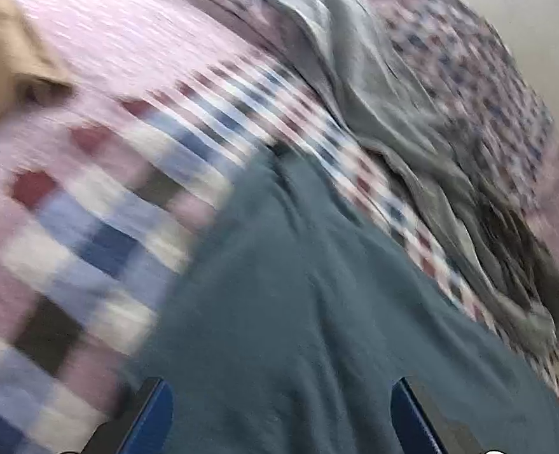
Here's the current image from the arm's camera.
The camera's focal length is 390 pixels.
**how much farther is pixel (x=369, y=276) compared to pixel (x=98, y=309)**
0.107 meters.

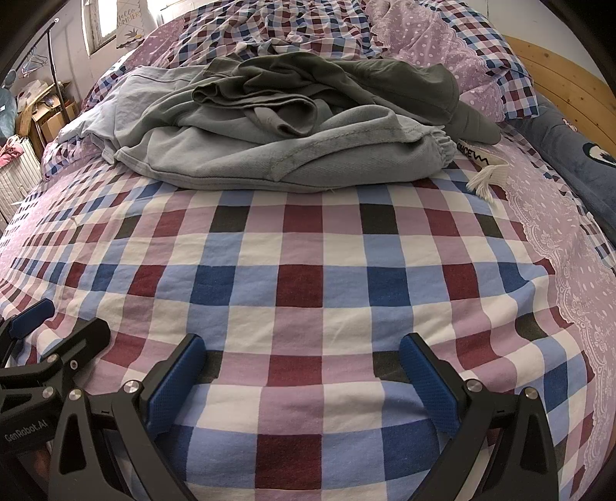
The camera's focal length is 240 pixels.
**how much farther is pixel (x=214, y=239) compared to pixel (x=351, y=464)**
0.074 meters.

